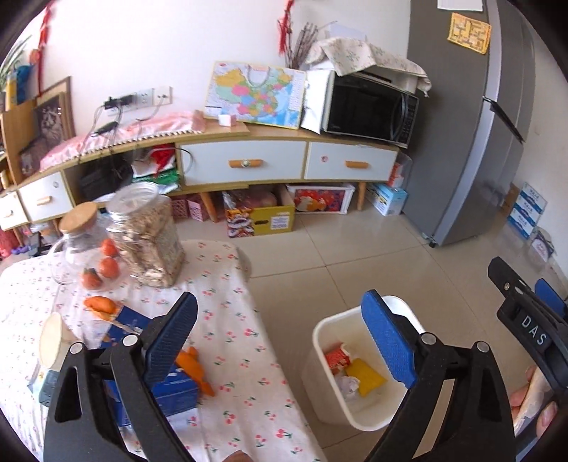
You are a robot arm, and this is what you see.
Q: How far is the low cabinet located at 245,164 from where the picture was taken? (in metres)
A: 0.780 m
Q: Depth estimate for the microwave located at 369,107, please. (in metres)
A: 0.697 m
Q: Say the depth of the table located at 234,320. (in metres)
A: 0.299 m
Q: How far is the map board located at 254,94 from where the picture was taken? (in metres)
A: 0.795 m
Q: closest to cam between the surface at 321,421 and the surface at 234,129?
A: the surface at 321,421
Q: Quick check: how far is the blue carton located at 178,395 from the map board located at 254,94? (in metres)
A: 0.993 m
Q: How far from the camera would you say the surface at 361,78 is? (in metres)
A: 0.608 m
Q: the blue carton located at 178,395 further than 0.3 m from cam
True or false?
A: false
